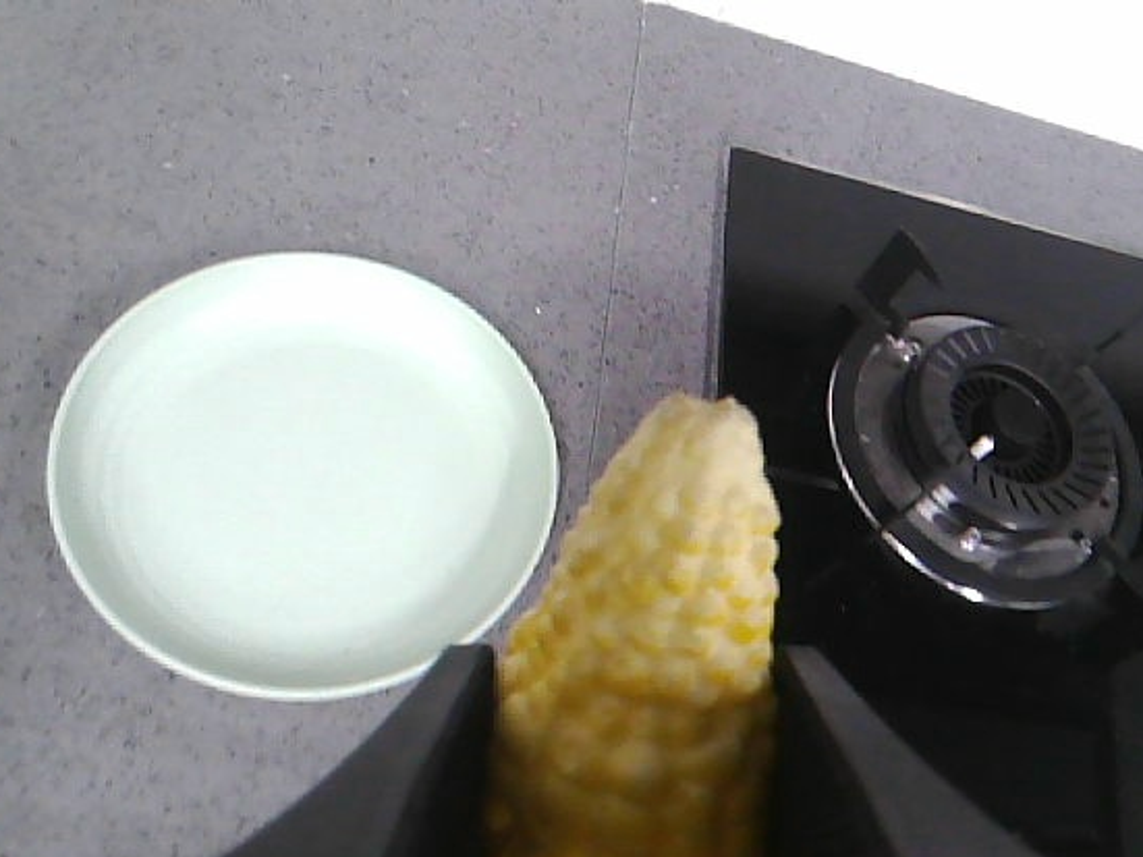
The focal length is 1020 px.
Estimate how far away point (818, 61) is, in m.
0.66
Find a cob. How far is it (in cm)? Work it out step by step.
Position in the image: (631, 752)
Edge pixels: (500, 694), (770, 697)
Span in pixels = sqrt((770 - 500)**2 + (697 - 694)**2) = 270 px
Real span ~ 2.8 cm
Depth = focal length * real span / span in pixels = 1020 * 2.8 / 270 = 10.6 cm
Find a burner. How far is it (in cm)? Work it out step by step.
Position in the image: (988, 457)
Edge pixels: (837, 365), (1127, 547)
Span in pixels = sqrt((1127 - 837)**2 + (547 - 365)**2) = 342 px
Real span ~ 17.1 cm
Depth = focal length * real span / span in pixels = 1020 * 17.1 / 342 = 51.0 cm
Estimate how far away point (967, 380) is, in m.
0.53
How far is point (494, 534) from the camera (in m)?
0.44
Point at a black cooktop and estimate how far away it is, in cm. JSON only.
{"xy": [1121, 721], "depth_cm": 49.5}
